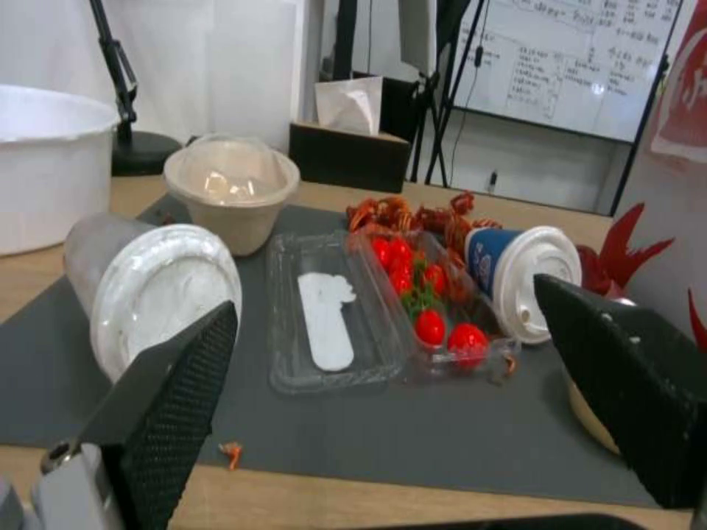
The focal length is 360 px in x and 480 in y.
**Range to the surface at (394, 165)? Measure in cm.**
68.9

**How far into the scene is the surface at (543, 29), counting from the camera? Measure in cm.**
231.2

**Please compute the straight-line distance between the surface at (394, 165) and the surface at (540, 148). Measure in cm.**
266.7

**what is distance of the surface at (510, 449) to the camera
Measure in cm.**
24.2

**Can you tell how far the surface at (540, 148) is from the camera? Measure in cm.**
286.3

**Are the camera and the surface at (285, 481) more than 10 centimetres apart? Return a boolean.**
True

